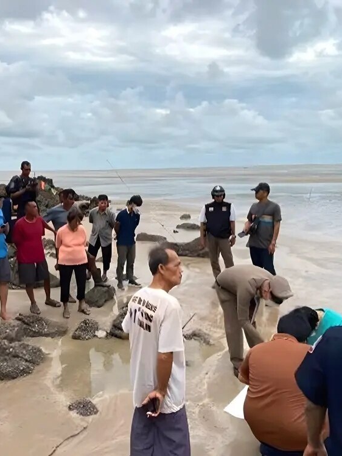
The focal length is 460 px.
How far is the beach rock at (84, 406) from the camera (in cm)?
439.8
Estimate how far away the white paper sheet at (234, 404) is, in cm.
418.4
